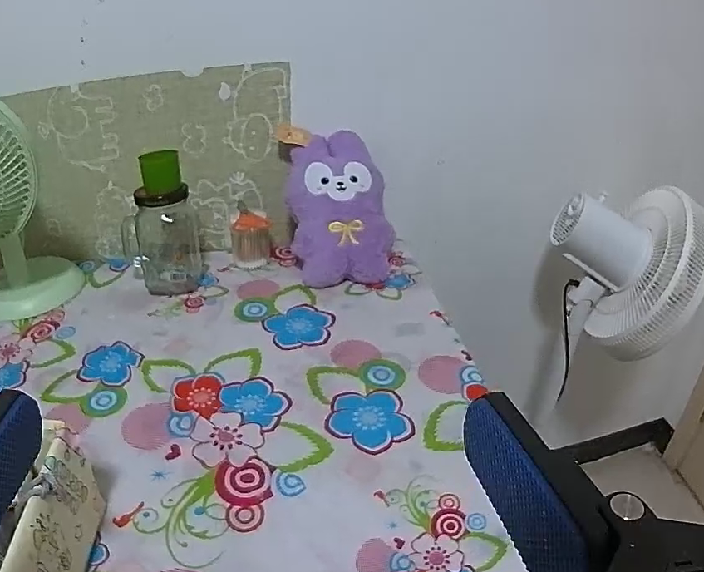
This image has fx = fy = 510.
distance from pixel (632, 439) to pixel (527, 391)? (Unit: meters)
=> 0.541 metres or so.
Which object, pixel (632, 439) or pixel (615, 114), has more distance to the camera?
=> Pixel (632, 439) is further away.
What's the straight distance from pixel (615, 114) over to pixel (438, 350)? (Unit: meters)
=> roughly 0.602 metres
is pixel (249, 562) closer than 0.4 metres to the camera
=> yes
